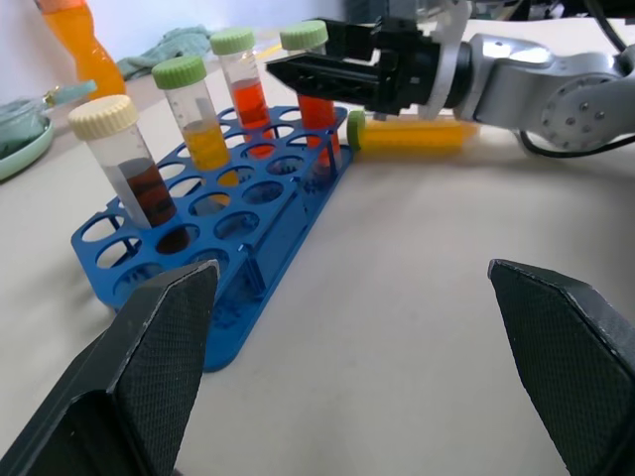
Operator: i need the depth for the spot at pixel (620, 368)
Robot: 2.3 inches
Operator: Report the depth value at the spot at pixel (369, 212).
Robot: 11.6 inches
Operator: What is the distance between the camera and the spot at pixel (482, 47)?
Robot: 10.6 inches
Operator: Depth estimate for the spot at pixel (341, 175), please.
Robot: 13.4 inches
Operator: Of the two, the spot at pixel (368, 373) and the spot at pixel (445, 285), which one is farther back?
Robot: the spot at pixel (445, 285)
